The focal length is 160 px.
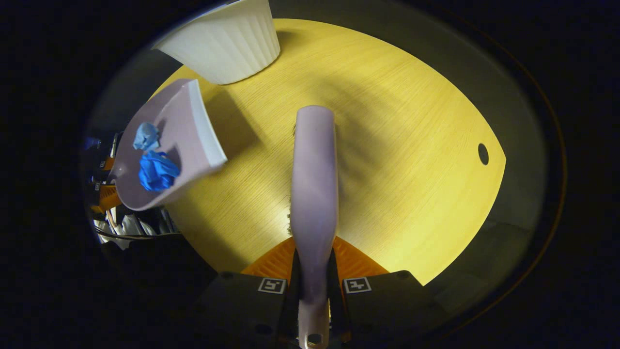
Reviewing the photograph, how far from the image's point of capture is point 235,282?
0.059 meters

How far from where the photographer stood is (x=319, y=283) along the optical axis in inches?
3.47

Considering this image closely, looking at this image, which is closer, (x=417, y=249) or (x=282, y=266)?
(x=282, y=266)

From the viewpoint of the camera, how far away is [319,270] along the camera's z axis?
0.090 metres

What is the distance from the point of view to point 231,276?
0.063 m

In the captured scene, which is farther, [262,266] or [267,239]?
[267,239]

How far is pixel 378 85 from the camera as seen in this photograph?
0.504 ft

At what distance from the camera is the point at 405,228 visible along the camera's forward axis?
0.184 meters

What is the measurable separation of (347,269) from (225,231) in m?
0.176

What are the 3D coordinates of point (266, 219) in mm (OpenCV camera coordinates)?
(-55, 58, 180)

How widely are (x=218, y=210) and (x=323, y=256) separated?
0.521ft

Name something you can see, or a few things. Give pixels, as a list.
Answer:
- yellow desktop (412, 160)
- broom (313, 194)

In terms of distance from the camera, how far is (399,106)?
0.518 feet

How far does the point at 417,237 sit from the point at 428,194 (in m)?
0.081

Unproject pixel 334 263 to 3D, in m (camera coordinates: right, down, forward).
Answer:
(0.016, 0.067, 0.091)

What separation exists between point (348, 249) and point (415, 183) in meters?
0.139

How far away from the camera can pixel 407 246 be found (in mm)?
190
